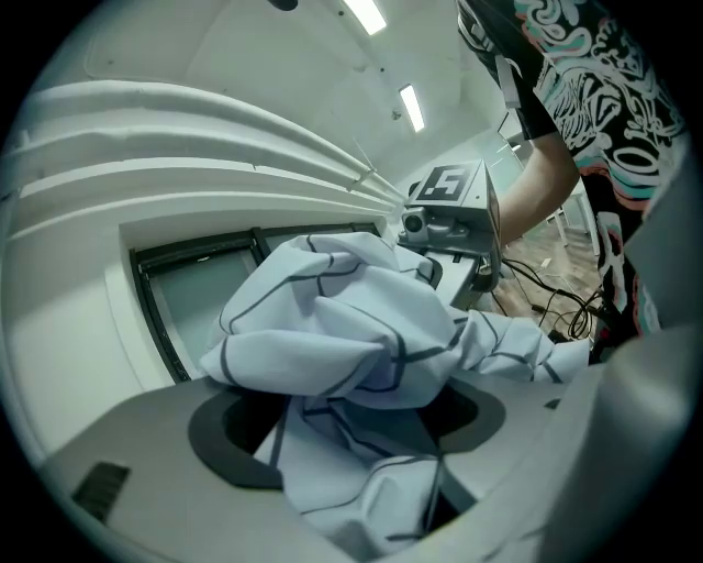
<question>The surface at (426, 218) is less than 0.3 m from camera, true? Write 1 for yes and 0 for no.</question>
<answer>1</answer>
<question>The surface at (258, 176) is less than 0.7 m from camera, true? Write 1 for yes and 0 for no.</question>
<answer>0</answer>
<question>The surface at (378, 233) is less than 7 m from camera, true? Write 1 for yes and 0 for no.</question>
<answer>1</answer>
